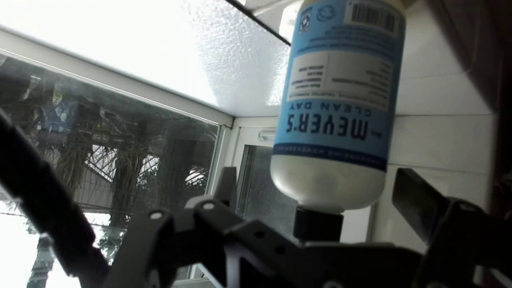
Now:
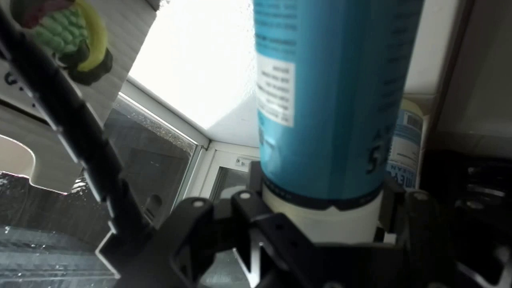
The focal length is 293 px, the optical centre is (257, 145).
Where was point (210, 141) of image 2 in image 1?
[234, 118]
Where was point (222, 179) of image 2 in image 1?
[250, 157]
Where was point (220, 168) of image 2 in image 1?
[245, 146]
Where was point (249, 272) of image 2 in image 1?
moved
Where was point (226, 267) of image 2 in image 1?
hidden
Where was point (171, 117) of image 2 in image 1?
[174, 98]
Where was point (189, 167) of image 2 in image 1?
[215, 150]
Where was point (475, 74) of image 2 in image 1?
out of view
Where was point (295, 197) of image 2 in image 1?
moved
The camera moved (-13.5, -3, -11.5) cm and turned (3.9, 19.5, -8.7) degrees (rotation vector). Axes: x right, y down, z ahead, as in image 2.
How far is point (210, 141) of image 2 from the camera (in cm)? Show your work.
In image 1: (234, 118)
Lens distortion: small
Corrected for the turn = (234, 118) rotated by (-3.9, -19.5, 8.7) degrees = (131, 125)
Disparity in x = 131 - 210 = -79 px
Pixels from centre = 131 - 257 = -126 px
Depth = (focal length · move right - pixels from centre · move ahead) / disparity = (293 · (-13.5) - (-126) · (-11.5)) / (-79) = (-3955.5 - 1449) / (-79) = -5404.5 / (-79) = 68.4 cm
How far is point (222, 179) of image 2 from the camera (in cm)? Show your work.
In image 1: (250, 157)
Lens distortion: small
Corrected for the turn = (250, 157) rotated by (-3.9, -19.5, 8.7) degrees = (142, 169)
Disparity in x = 142 - 222 = -80 px
Pixels from centre = 142 - 257 = -115 px
Depth = (focal length · move right - pixels from centre · move ahead) / disparity = (293 · (-13.5) - (-115) · (-11.5)) / (-80) = (-3955.5 - 1322.5) / (-80) = -5278 / (-80) = 66.0 cm
